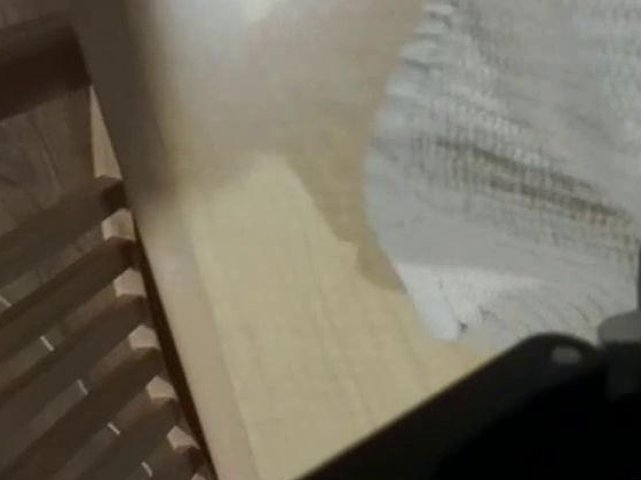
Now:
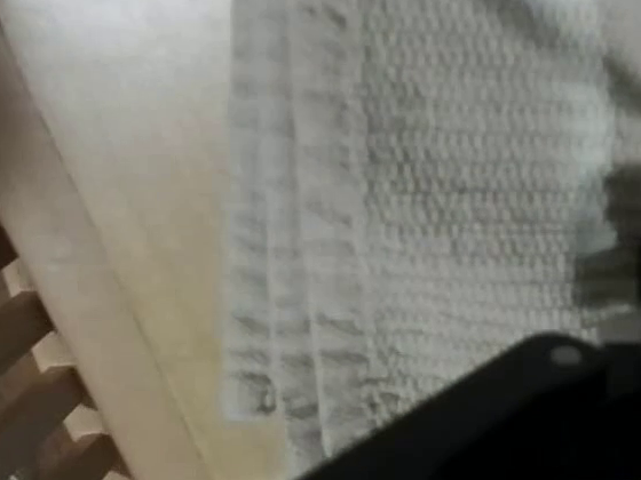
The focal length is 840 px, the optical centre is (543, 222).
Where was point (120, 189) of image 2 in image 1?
[214, 246]
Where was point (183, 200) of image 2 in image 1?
[248, 258]
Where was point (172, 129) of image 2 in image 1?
[247, 221]
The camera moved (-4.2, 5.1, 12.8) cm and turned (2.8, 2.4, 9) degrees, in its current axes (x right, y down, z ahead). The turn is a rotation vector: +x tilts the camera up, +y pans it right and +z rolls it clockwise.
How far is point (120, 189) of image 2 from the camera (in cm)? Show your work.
Match in image 1: (214, 246)
Lens distortion: small
Corrected for the turn = (214, 246) rotated by (-2.8, -2.4, -9) degrees = (183, 343)
Parallax in y = 343 - 189 = 154 px
Pixels from centre = 343 - 222 = 121 px
Depth = (focal length * move down - pixels from centre * move ahead) / parallax = (840 * 5.1 - 121 * 12.8) / 154 = (4284 - 1548.8) / 154 = 2735.2 / 154 = 17.8 cm
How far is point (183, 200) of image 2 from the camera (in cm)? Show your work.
Match in image 1: (248, 258)
Lens distortion: small
Corrected for the turn = (248, 258) rotated by (-2.8, -2.4, -9) degrees = (219, 349)
Parallax in y = 349 - 200 = 149 px
Pixels from centre = 349 - 222 = 127 px
Depth = (focal length * move down - pixels from centre * move ahead) / parallax = (840 * 5.1 - 127 * 12.8) / 149 = (4284 - 1625.6) / 149 = 2658.4 / 149 = 17.8 cm
